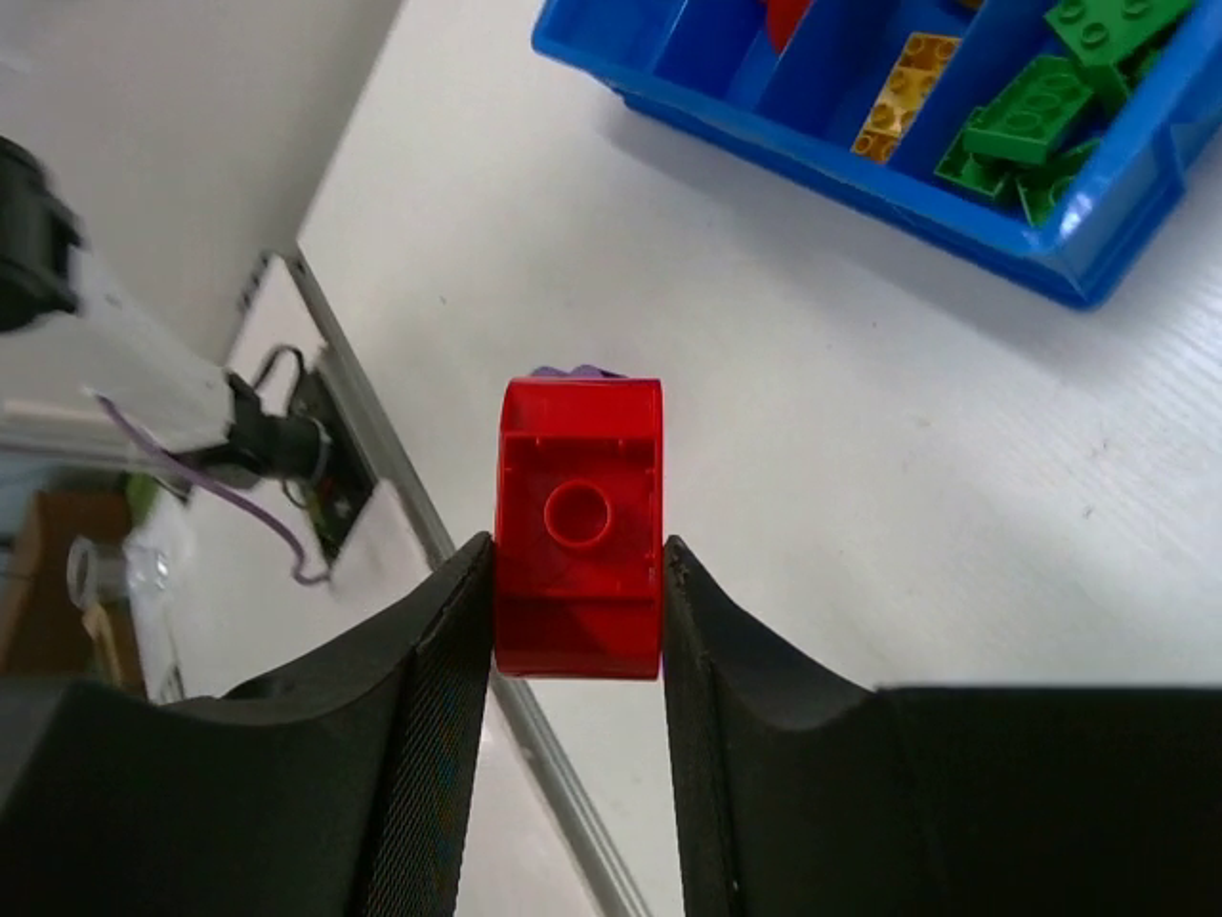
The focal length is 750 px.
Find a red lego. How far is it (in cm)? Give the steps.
Pixel: (579, 495)
Opposite edges: (578, 379), (578, 677)
Size in pixels = 677 - 379 = 298 px
Actual size: about 5.7 cm
Depth = focal length * actual size / size in pixels = 750 * 5.7 / 298 = 14.3 cm
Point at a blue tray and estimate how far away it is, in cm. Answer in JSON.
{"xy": [694, 65], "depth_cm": 42.0}
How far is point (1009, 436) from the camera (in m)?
0.322
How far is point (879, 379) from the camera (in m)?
0.365
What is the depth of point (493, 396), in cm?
57.2
